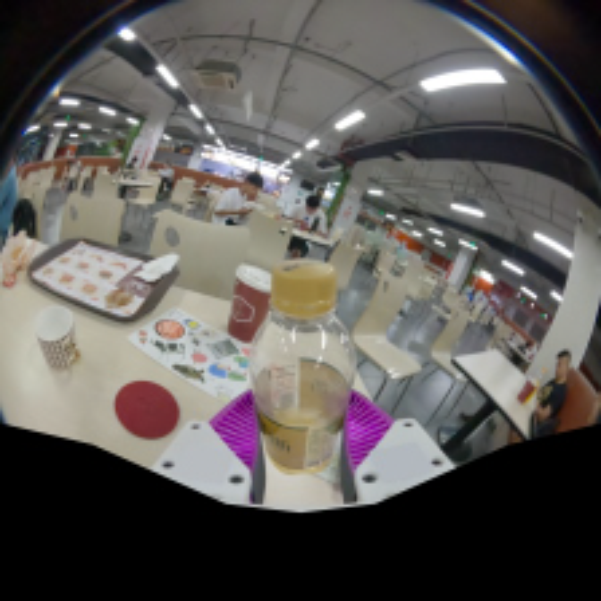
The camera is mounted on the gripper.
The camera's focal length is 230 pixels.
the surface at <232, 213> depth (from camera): 219 cm
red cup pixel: <250, 304>
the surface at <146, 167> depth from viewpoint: 480 cm
